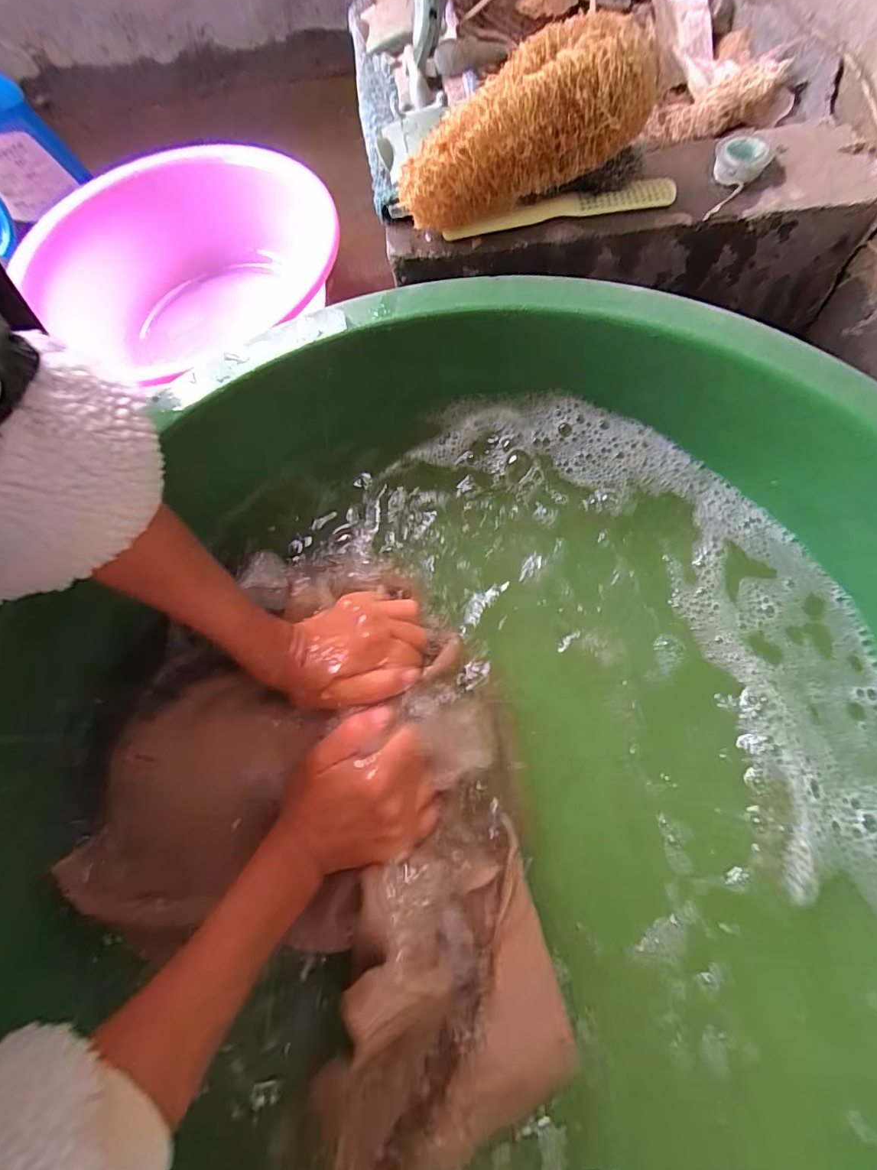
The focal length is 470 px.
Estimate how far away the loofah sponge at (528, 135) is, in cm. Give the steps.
Edges: (413, 222), (653, 34)
Actual size ~ 24.7 cm
Size in the image = sqrt((653 - 413)**2 + (222 - 34)**2) = 305 px
Distance from the camera = focal length * actual size / size in the image = 470 * 24.7 / 305 = 38.1 cm
